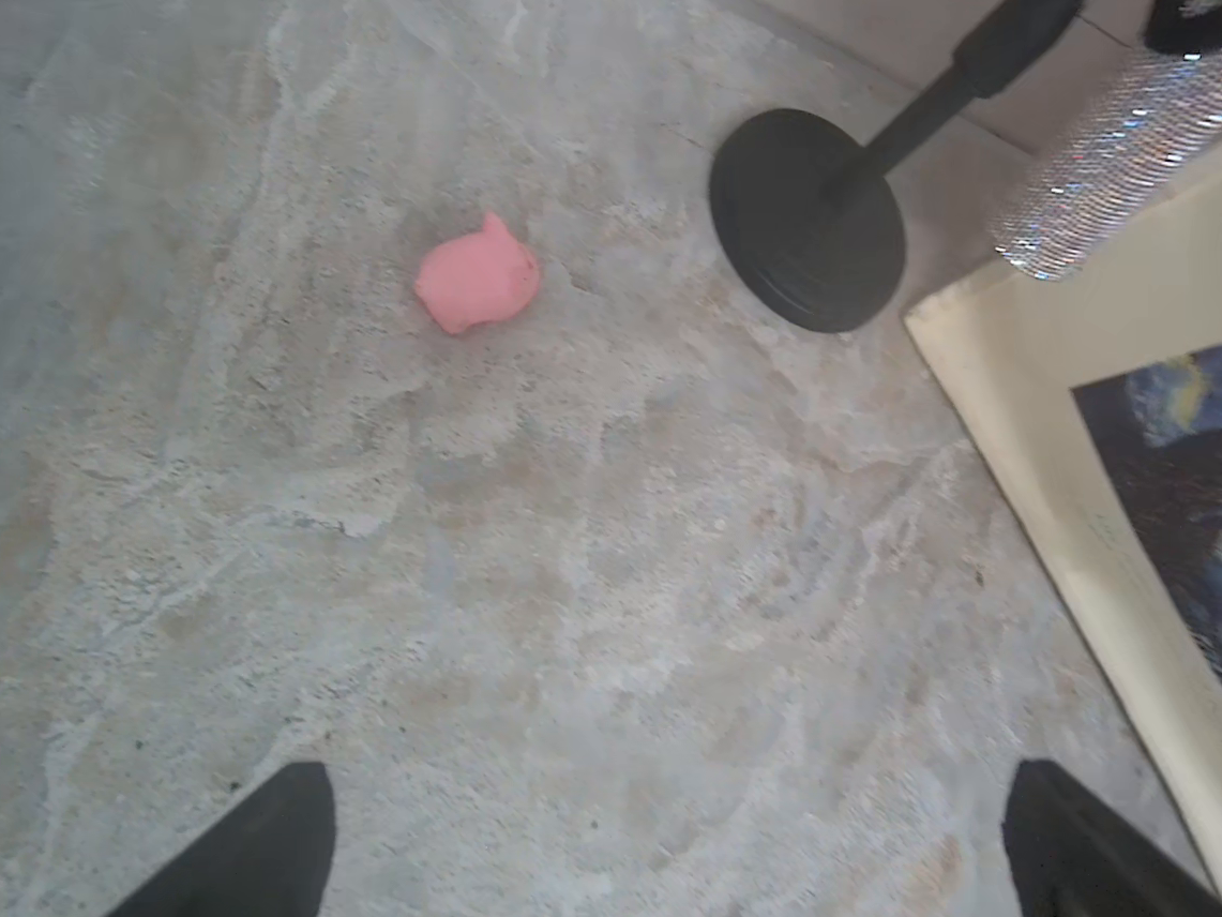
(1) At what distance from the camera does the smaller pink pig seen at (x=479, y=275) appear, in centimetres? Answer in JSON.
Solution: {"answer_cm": 25.5}
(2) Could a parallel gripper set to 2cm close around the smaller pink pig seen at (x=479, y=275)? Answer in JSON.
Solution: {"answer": false}
